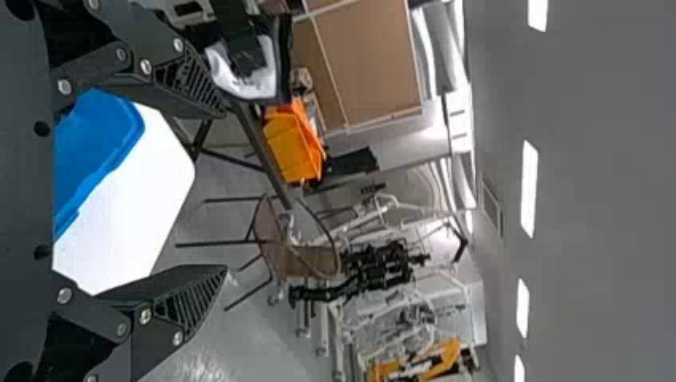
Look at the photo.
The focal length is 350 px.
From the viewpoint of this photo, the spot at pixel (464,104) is 4.51 m away.
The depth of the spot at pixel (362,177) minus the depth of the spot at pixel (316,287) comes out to 1.45 m.
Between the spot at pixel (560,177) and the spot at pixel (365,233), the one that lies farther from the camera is the spot at pixel (365,233).
